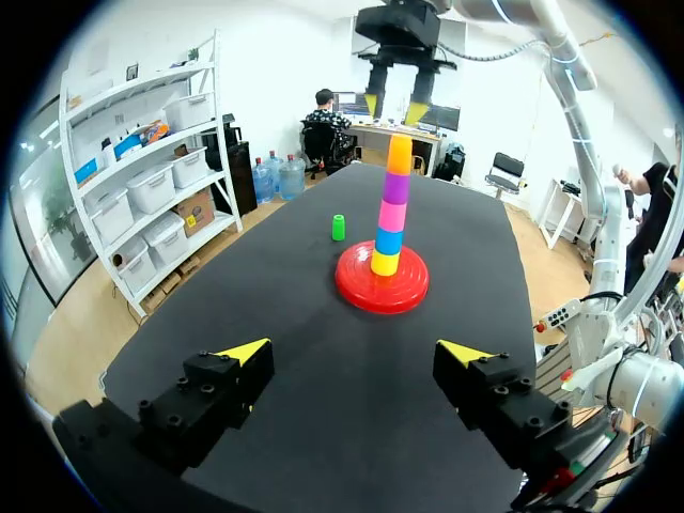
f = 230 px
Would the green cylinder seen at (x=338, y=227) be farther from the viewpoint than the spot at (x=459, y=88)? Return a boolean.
False

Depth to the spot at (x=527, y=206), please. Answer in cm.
250.4

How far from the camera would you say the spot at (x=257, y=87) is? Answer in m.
1.695

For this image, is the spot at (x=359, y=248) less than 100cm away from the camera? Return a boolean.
True

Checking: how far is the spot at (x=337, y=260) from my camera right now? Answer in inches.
17.8

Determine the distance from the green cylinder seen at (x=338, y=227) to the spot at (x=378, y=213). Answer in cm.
17.5

